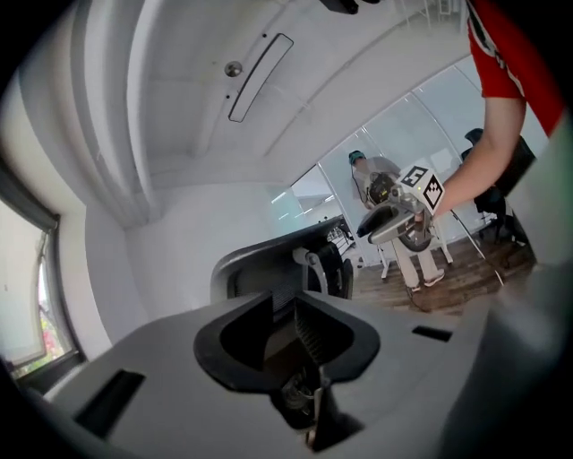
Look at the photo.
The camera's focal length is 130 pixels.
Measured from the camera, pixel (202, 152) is 228 centimeters away.
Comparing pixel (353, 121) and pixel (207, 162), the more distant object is pixel (207, 162).
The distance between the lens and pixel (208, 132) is 193 centimeters.
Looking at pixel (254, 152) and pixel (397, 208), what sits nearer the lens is pixel (397, 208).
